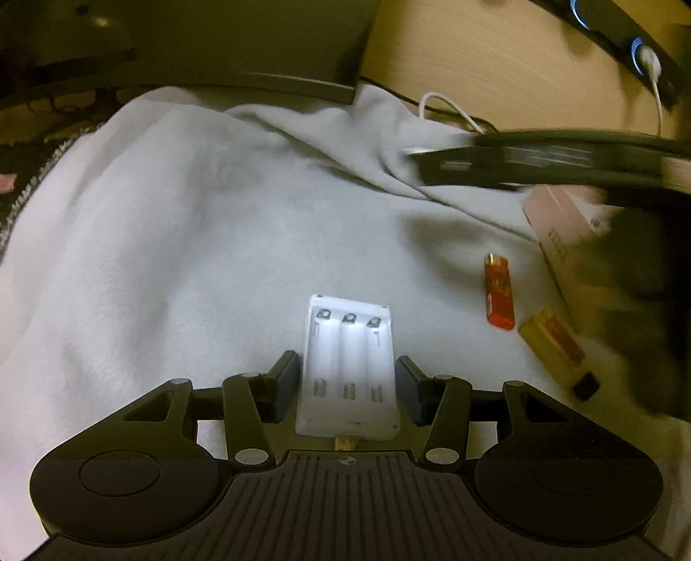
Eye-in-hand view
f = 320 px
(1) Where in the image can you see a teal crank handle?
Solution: This photo doesn't show any teal crank handle.
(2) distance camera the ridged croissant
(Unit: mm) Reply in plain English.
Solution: No ridged croissant in view, so I can't say.
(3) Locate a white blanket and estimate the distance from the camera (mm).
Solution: (173,259), 181 millimeters
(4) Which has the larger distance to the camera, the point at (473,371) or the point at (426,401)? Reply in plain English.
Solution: Given the point at (473,371) and the point at (426,401), the farther one from the lens is the point at (473,371).
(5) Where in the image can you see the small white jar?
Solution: I can't find the small white jar in this picture.
